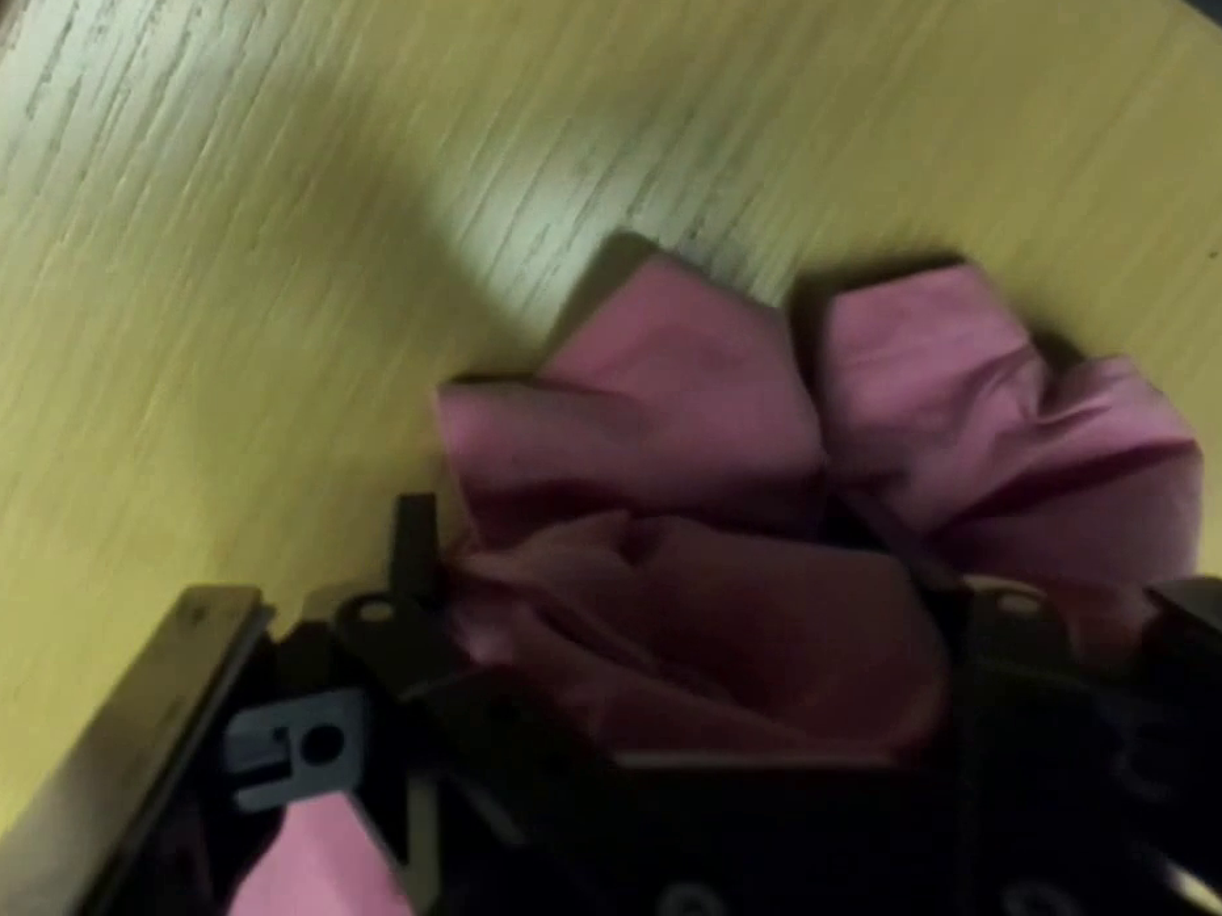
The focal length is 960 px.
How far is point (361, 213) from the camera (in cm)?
18.2
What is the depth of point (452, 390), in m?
0.185
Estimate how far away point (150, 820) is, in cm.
8.5
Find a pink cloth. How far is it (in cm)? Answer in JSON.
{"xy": [717, 635], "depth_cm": 15.5}
